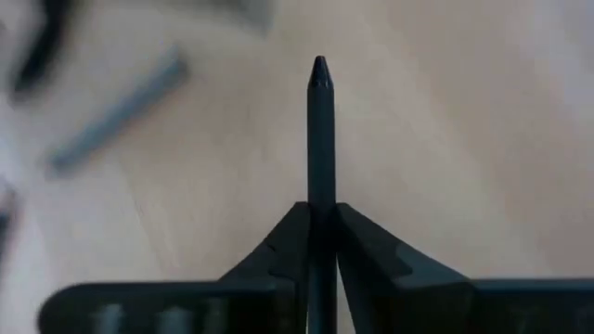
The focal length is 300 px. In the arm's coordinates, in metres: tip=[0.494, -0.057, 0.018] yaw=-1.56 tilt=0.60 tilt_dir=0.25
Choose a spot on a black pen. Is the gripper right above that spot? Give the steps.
Black pen: at (320, 130)
Where the gripper would land: (324, 217)
Error right in the image ≈ -0.001 m
Error up in the image ≈ 0.029 m
Image right, in the arm's axes = (cos(yaw), sin(yaw)) = (cos(-1.56), sin(-1.56)) = (0.011, -1.000)
Image up, in the arm's axes = (-sin(yaw), cos(yaw)) = (1.000, 0.011)
Move = error right × image right + error up × image up = -0.001 × (0.011, -1.000) + 0.029 × (1.000, 0.011) = (0.029, 0.001) m
New position = tip + move = (0.494, -0.057) + (0.029, 0.001) = (0.523, -0.056) m
Length of the move = √(0.029² + 0.001²) = 0.029 m
Lined up (within 0.02 m)? 0.029 ≥ 0.02, so no
